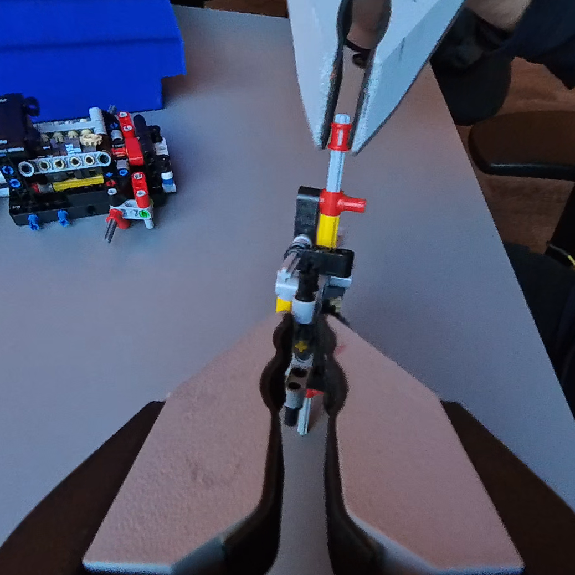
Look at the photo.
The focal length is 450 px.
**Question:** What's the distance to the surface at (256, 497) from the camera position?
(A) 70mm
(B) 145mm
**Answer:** A

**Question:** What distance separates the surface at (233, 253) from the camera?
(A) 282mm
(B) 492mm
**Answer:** A

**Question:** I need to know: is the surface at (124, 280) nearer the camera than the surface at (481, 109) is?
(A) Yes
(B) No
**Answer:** A

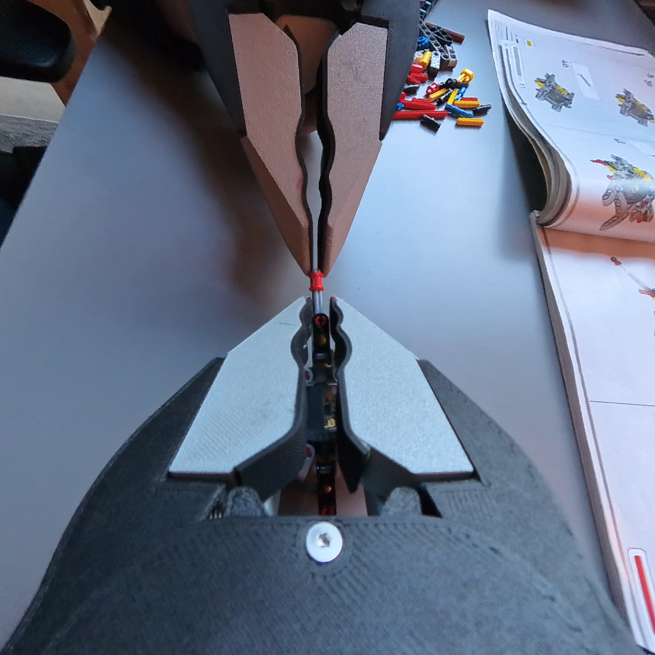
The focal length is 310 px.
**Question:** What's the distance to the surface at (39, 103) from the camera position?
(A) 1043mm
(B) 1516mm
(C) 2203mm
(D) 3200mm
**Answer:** A

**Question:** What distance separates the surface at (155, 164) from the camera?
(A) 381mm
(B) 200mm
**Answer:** B

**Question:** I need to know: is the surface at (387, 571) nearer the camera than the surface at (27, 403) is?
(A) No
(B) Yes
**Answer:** B

